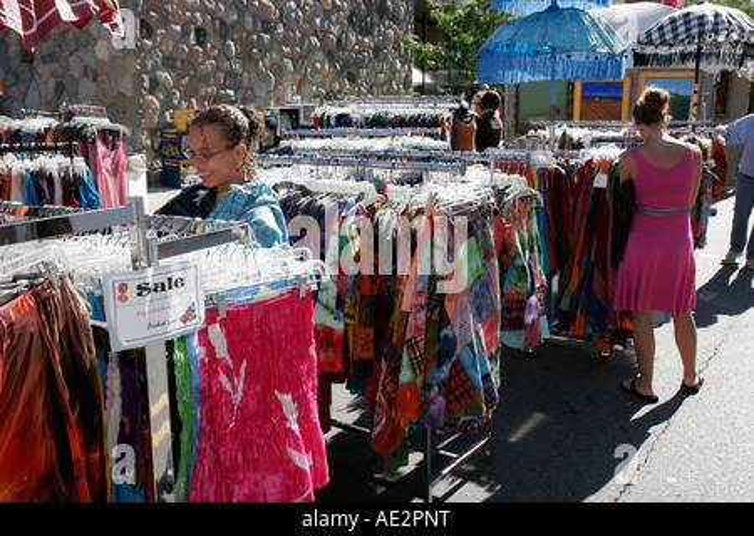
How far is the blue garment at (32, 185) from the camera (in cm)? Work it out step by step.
Edge pixels: (29, 170), (31, 205)
Actual span ≈ 23.1 cm
Apparent span = sqrt((31 - 29)^2 + (205 - 170)^2) = 35 px
Focal length ≈ 700 px
Distance from the camera = focal length * actual span / apparent span = 700 * 23.1 / 35 = 462.0 cm
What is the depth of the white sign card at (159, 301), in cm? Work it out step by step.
Edge pixels: (105, 312), (204, 294)
Actual span ≈ 24.8 cm
Apparent span = sqrt((204 - 105)^2 + (312 - 294)^2) = 101 px
Distance from the camera = focal length * actual span / apparent span = 700 * 24.8 / 101 = 171.9 cm
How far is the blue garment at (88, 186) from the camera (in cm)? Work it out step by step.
Edge pixels: (86, 168), (86, 208)
Actual span ≈ 28.1 cm
Apparent span = 208 - 168 = 40 px
Distance from the camera = focal length * actual span / apparent span = 700 * 28.1 / 40 = 491.8 cm
